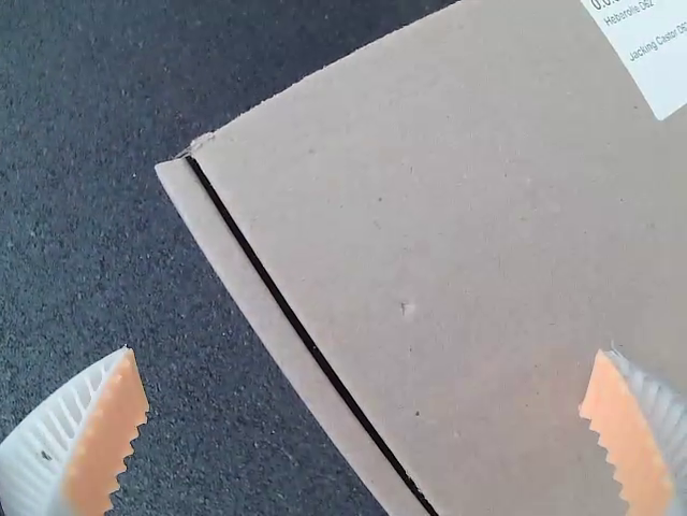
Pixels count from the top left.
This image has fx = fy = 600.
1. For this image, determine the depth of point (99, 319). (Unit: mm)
Seen from the camera, point (99, 319) lies at a depth of 178 mm.
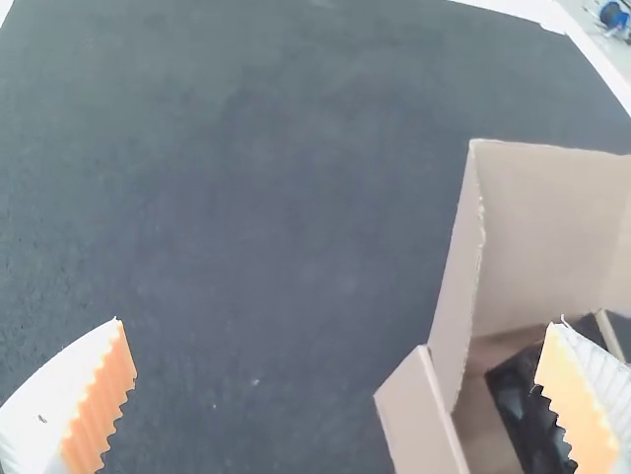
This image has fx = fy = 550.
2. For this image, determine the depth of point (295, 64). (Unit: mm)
Seen from the camera, point (295, 64) lies at a depth of 604 mm.
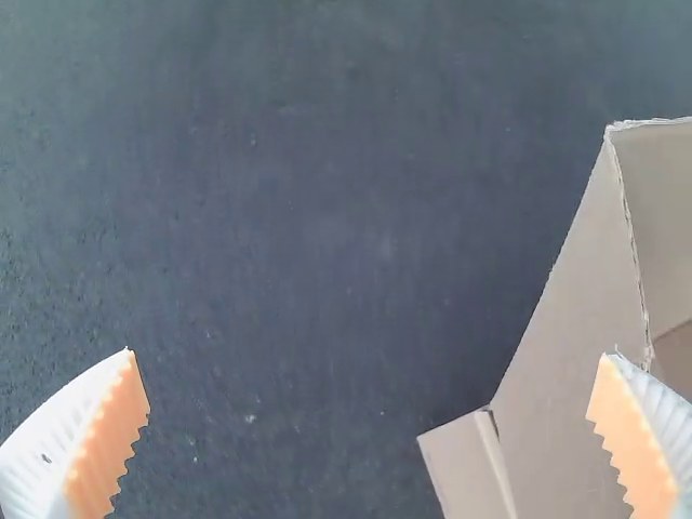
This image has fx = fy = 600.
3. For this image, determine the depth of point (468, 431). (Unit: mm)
Seen from the camera, point (468, 431) lies at a depth of 234 mm.
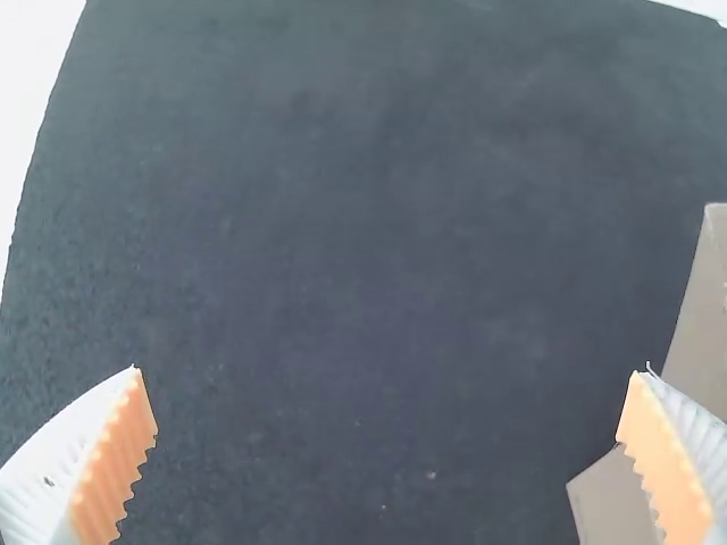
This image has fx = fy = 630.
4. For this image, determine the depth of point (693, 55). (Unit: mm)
Seen from the camera, point (693, 55) lies at a depth of 725 mm.
